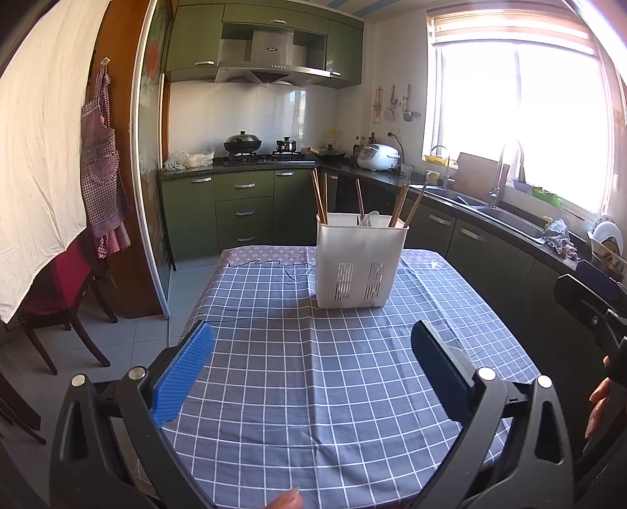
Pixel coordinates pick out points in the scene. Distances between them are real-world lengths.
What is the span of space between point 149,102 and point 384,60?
1967 mm

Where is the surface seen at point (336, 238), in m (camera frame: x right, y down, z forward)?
(0.038, -0.027, 0.357)

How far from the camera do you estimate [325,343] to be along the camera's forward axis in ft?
1.150

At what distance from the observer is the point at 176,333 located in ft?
3.950

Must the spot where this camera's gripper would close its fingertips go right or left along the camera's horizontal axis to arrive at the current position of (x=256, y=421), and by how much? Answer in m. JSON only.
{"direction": "left", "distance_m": 0.063}

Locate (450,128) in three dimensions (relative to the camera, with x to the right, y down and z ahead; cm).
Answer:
(103.8, -95.6, 139.6)

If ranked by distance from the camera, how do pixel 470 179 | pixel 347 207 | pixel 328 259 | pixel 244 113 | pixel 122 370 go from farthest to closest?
pixel 244 113, pixel 347 207, pixel 470 179, pixel 122 370, pixel 328 259

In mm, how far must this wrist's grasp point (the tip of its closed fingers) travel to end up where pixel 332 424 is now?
191

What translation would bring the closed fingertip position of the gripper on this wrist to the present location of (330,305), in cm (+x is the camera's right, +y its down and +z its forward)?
(3.5, 5.3, 29.2)

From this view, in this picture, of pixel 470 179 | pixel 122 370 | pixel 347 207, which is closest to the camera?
pixel 122 370

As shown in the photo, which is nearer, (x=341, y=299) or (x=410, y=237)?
(x=341, y=299)

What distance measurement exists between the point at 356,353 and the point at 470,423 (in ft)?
1.008

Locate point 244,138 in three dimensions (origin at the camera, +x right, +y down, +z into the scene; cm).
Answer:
(-54.1, -95.2, 172.5)

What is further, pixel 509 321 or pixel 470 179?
pixel 470 179

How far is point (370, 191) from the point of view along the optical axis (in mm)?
1424

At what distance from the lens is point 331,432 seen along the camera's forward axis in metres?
0.221

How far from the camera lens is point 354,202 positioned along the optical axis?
161.1 cm

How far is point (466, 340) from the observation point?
34.7 cm

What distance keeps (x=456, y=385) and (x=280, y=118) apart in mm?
2502

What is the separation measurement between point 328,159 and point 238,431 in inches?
86.16

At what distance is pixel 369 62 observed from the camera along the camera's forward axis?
1.709m

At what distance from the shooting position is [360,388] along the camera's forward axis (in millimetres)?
278

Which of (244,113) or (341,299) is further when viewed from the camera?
(244,113)

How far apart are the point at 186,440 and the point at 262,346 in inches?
7.22

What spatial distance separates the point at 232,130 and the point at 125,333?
190.7cm

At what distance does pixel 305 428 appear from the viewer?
8.85 inches

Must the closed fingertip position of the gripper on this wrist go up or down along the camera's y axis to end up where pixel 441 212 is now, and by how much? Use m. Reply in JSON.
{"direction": "up", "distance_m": 0.237}
